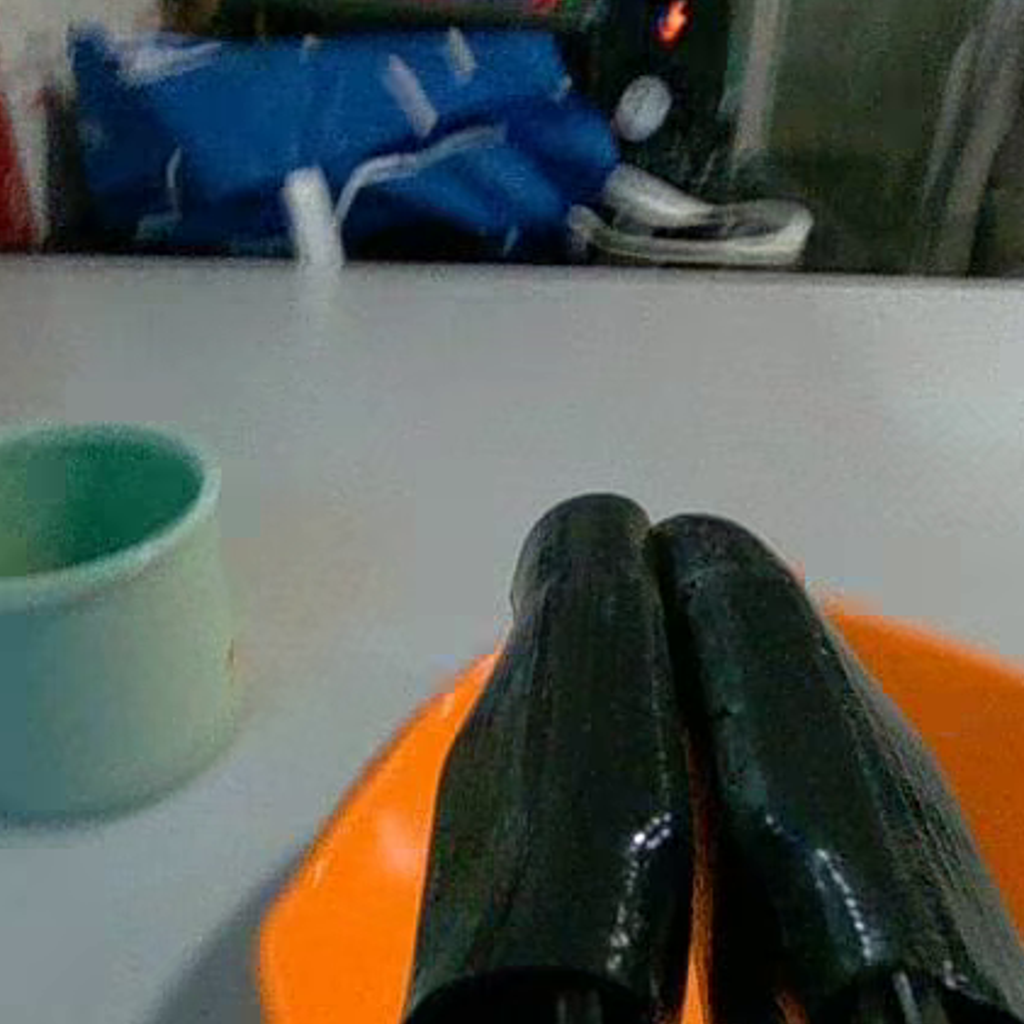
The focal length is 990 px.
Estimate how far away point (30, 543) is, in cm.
28.3
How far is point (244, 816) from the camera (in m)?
0.263
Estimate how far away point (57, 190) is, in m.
0.678
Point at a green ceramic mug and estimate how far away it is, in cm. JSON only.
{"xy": [71, 694], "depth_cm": 23.7}
